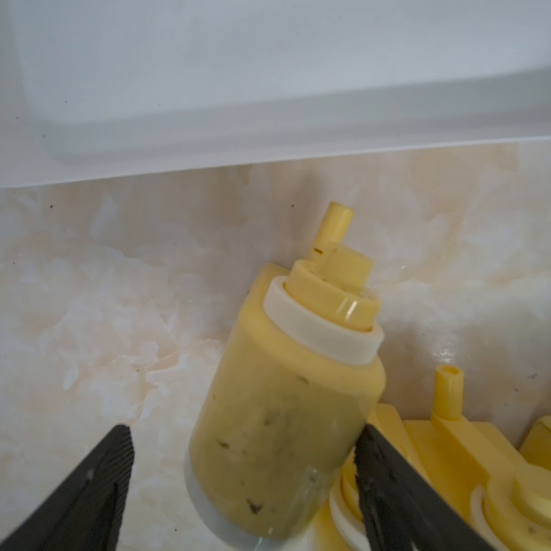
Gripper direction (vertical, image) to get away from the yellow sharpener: down.
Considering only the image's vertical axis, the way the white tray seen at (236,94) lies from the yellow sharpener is up.
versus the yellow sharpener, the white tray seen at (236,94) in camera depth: farther
